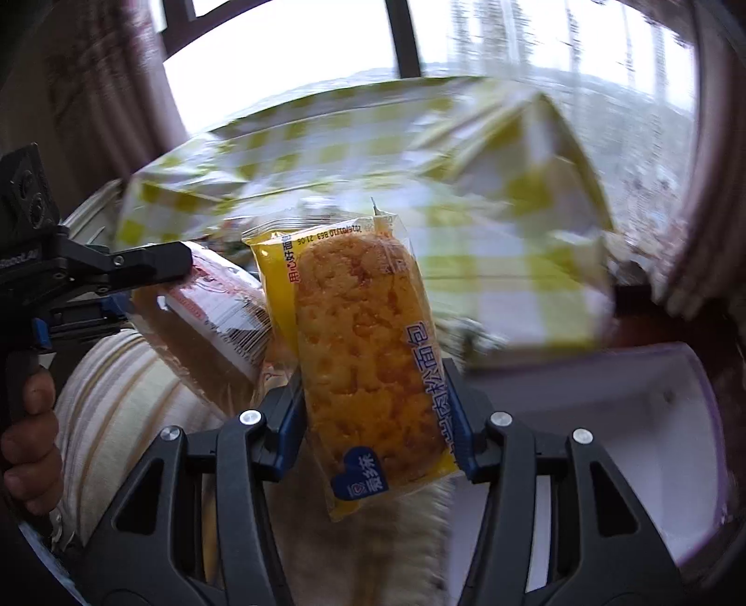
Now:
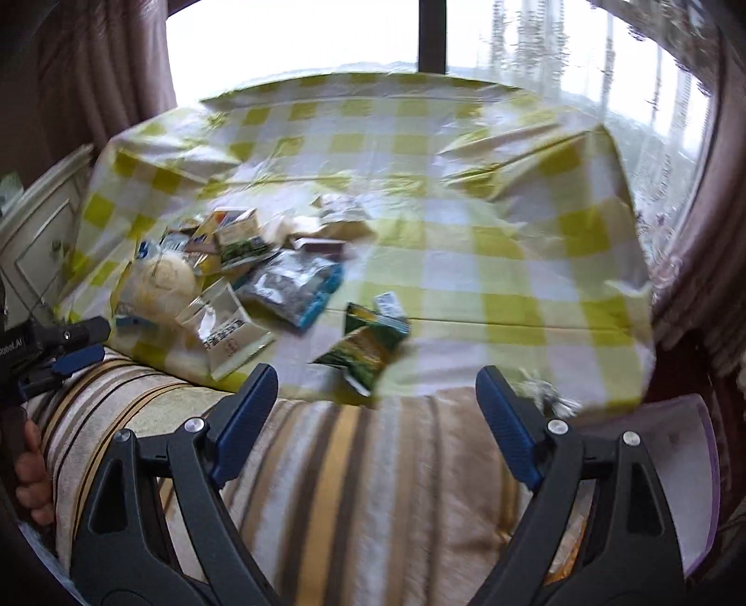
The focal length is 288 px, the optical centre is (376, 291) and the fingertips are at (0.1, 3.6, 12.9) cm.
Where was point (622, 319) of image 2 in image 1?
[569, 266]
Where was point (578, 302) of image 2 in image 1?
[523, 255]
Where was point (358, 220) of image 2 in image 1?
[333, 214]
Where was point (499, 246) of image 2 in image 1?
[454, 219]
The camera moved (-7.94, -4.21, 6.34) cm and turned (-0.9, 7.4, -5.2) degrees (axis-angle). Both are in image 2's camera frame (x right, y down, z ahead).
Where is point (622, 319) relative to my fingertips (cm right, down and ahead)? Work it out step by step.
Match in image 1: (569, 266)
Lens distortion: too large to triangulate
Depth ~ 21.4 cm
Right of the camera ~ 25.3 cm
Down from the camera ~ 2.9 cm
Offset = (right, down, depth) - fingertips = (25.3, 2.9, 21.4) - (0.1, 3.6, 12.9) = (25.2, -0.7, 8.5) cm
Would closing now pinch that exact spot? no
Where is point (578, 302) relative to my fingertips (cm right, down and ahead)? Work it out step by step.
Match in image 1: (523, 255)
Lens distortion: too large to triangulate
Depth ~ 24.2 cm
Right of the camera ~ 20.7 cm
Down from the camera ~ 1.2 cm
Offset = (right, down, depth) - fingertips = (20.7, 1.2, 24.2) - (0.1, 3.6, 12.9) = (20.6, -2.4, 11.3) cm
Would closing now pinch that exact spot? no
